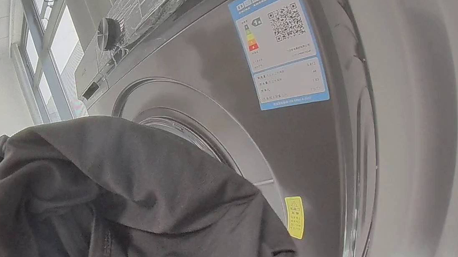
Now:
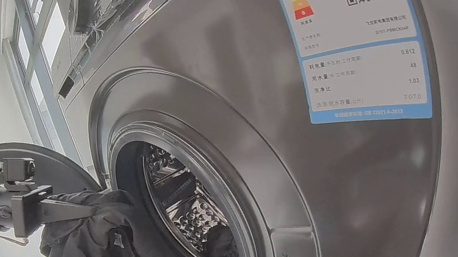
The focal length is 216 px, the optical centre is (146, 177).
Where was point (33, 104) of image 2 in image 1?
[41, 105]
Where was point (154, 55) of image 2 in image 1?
[166, 69]
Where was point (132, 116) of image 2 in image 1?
[149, 112]
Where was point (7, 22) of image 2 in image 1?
[16, 27]
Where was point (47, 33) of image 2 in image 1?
[56, 37]
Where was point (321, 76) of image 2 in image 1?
[264, 83]
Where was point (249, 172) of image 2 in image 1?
[230, 146]
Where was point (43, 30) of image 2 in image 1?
[52, 35]
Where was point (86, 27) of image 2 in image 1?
[113, 46]
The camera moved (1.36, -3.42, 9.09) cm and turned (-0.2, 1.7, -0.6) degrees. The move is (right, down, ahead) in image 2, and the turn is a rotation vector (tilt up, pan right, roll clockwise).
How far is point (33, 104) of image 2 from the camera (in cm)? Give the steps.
In image 1: (41, 105)
Lens distortion: too large to triangulate
Depth by eye ≈ 310.0 cm
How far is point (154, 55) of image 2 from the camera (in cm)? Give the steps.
In image 1: (166, 69)
Lens distortion: too large to triangulate
Depth by eye ≈ 18.2 cm
